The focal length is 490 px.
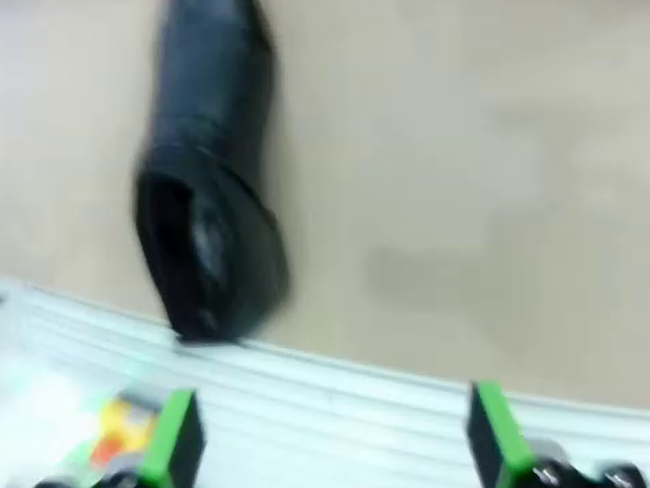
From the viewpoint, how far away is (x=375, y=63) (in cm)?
30.4

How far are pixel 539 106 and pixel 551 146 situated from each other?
0.084ft

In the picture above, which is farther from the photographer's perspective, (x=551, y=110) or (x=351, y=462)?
(x=351, y=462)

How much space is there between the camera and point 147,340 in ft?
1.917

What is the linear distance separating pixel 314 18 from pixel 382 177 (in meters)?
0.117

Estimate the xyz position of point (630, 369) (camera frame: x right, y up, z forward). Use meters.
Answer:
(0.215, -0.087, 0.295)

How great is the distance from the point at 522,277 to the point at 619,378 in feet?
0.352

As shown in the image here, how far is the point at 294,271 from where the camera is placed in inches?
13.83

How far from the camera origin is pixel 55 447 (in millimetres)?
555

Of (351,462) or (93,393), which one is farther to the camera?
(93,393)

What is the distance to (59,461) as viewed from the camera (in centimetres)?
56.3

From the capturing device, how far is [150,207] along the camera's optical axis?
262 mm

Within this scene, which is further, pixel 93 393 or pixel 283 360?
pixel 93 393

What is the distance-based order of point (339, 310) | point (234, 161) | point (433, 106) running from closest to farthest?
1. point (234, 161)
2. point (433, 106)
3. point (339, 310)

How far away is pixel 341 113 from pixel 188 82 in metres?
0.101

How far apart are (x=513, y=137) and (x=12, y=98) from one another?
0.442m

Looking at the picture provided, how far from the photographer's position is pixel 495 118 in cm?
29.0

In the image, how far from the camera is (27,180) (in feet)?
1.356

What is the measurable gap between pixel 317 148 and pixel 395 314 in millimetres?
125

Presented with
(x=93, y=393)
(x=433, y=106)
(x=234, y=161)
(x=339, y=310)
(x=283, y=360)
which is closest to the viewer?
(x=234, y=161)

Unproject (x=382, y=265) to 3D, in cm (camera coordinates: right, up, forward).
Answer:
(3.9, -1.5, 33.2)

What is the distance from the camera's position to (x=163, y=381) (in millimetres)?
592

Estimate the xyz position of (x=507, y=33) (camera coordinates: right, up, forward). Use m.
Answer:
(0.113, 0.132, 0.275)
